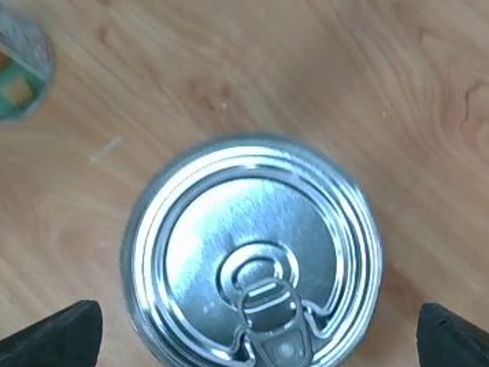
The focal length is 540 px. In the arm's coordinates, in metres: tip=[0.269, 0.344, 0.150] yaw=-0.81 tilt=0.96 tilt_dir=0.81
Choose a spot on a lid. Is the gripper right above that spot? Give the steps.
Lid: at (251, 247)
Spot straight below the gripper: (264, 314)
Error right in the picture ≈ -0.004 m
Error up in the picture ≈ 0.022 m
Picture right, in the arm's axes = (cos(yaw), sin(yaw)) = (cos(-0.81), sin(-0.81)) = (0.689, -0.724)
Picture up, in the arm's axes = (-sin(yaw), cos(yaw)) = (0.724, 0.689)
Move = error right × picture right + error up × picture up = -0.004 × (0.689, -0.724) + 0.022 × (0.724, 0.689) = (0.013, 0.018) m
Goal = tip + move = (0.269, 0.344) + (0.013, 0.018) = (0.282, 0.362) m
Length of the move = √(0.013² + 0.018²) = 0.022 m
Lined up (within 0.02 m)? 0.022 ≥ 0.02, so no
